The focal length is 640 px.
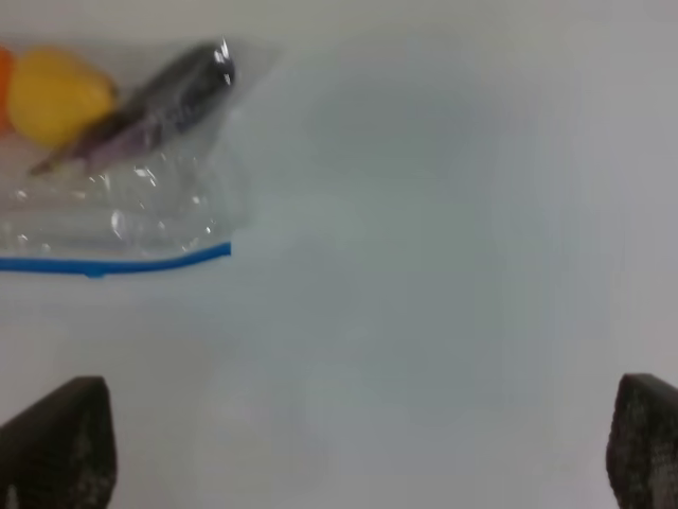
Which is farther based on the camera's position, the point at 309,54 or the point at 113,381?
the point at 309,54

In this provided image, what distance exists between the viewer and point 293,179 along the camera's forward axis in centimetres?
45.1

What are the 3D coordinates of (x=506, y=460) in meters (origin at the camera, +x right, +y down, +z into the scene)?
(0.095, 0.113, 0.361)

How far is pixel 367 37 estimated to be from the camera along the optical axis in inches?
19.53

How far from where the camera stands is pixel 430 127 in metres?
0.456

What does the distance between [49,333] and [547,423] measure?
31.9 cm

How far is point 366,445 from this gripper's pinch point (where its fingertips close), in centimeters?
26.5

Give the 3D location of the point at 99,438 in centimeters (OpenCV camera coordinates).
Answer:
(-4.2, 3.2, 11.4)

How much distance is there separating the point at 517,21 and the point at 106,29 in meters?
0.328

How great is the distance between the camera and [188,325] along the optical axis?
416mm

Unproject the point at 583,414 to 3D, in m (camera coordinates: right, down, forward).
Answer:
(0.140, 0.088, 0.367)

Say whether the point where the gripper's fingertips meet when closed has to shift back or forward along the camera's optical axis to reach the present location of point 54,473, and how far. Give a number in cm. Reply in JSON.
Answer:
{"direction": "back", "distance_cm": 2.1}

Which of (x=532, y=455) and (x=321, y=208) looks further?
(x=321, y=208)

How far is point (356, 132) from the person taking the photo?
461 mm

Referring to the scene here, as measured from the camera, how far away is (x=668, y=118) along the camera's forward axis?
438 millimetres

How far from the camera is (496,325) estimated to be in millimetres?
392

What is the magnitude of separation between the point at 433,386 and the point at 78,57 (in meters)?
0.380

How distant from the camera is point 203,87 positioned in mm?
461

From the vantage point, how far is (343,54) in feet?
1.613

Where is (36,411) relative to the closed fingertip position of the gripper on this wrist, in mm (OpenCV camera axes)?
(-52, -6, -17)

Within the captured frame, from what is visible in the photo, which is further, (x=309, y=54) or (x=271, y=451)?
(x=309, y=54)

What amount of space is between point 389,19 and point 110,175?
24.3 cm

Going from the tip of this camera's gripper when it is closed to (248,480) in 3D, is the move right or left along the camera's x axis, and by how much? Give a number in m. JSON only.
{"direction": "left", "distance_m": 0.056}

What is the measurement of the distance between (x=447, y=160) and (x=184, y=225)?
0.189 metres

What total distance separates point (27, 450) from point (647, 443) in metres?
0.096
